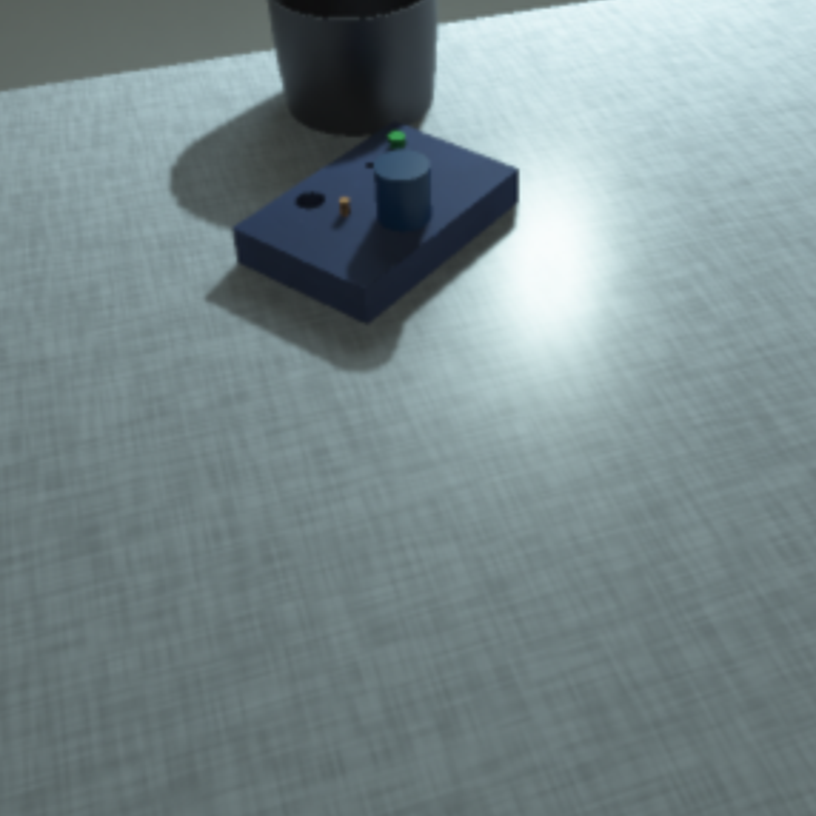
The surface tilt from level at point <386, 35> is 89 deg.
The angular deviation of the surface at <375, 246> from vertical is 90 deg.
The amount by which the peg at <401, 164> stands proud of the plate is 4.6 cm.
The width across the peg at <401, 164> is 4.2 cm.
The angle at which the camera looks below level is 44 deg.
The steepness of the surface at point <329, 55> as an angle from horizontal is 88 deg.
